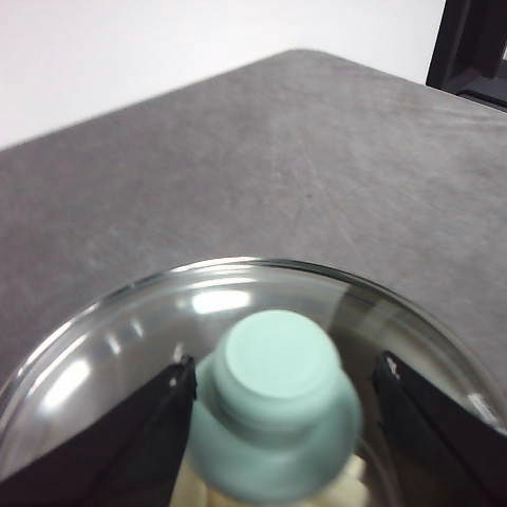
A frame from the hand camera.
Prompt: how far is the knob near 276,370 off the gripper centerline, left or right (millimetres)?
Response: Left by 3 mm

